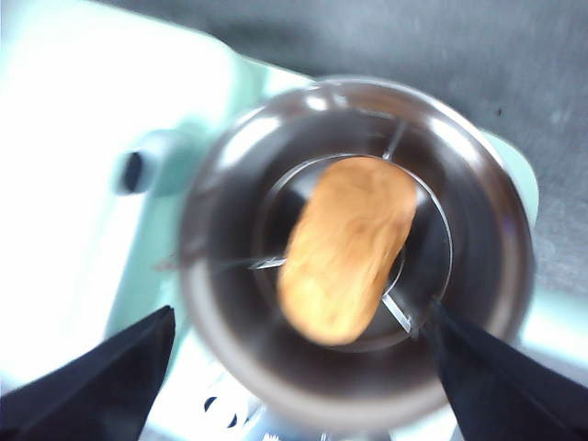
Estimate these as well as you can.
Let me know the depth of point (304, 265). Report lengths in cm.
19.9 cm
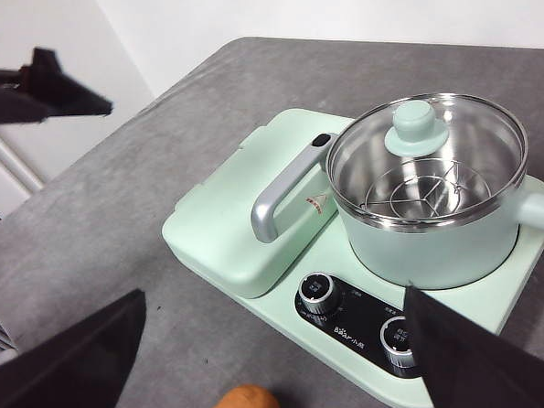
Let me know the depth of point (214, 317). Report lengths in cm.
48.7 cm
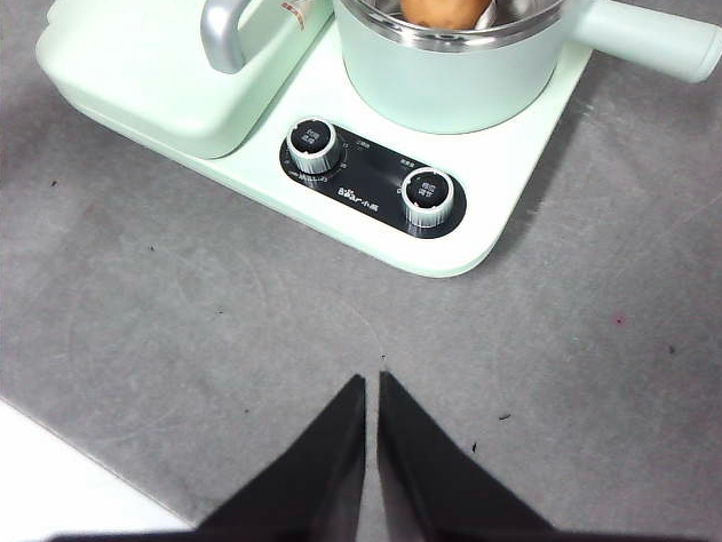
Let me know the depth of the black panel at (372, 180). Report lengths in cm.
34.6 cm
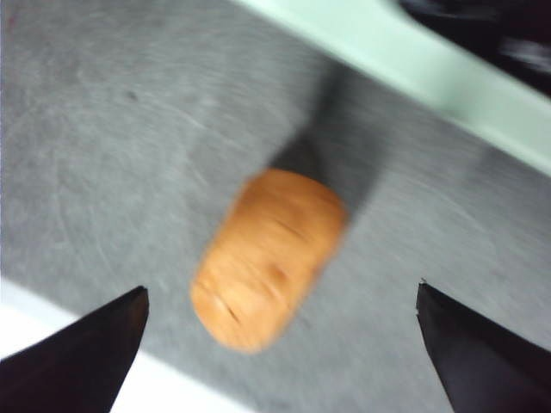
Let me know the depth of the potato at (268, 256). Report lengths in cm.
15.4 cm
